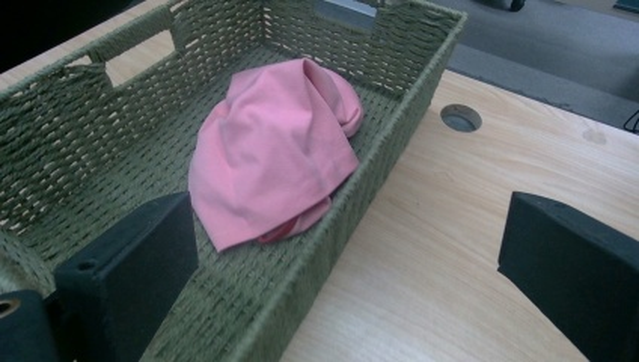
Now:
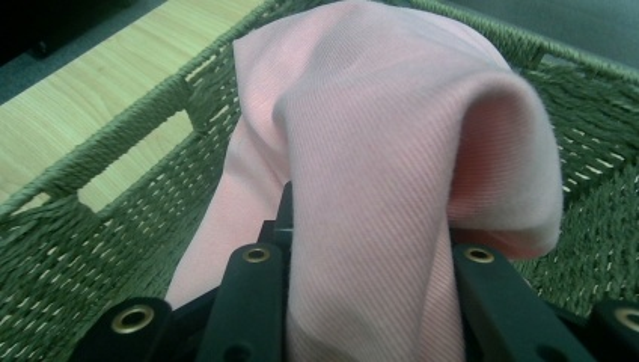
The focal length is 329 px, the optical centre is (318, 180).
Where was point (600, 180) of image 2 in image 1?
hidden
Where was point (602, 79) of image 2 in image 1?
[413, 7]
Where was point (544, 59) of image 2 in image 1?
[387, 1]
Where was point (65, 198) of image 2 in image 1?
[99, 63]
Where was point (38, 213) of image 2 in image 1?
[85, 67]
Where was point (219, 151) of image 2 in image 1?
[191, 73]
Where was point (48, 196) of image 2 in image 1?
[90, 60]
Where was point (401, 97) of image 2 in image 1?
out of view
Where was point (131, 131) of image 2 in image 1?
[138, 32]
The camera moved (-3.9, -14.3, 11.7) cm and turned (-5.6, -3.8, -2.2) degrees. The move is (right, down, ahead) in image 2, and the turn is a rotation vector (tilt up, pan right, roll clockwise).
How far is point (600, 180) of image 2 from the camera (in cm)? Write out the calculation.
Match in image 1: hidden, so can't triangulate
Estimated depth: about 22.6 cm
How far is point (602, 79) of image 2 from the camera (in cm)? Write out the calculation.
Match in image 1: (413, 7)
Lens distortion: small
Corrected for the turn = (413, 7) rotated by (5.6, 3.8, 2.2) degrees = (452, -37)
Parallax in x = 452 - 602 = -150 px
Pixels from centre = 452 - 318 = 134 px
Depth = (focal length * move right - pixels from centre * move ahead) / parallax = (329 * (-3.9) - 134 * 11.7) / (-150) = (-1283.1 - 1567.8) / (-150) = -2850.9 / (-150) = 19.0 cm
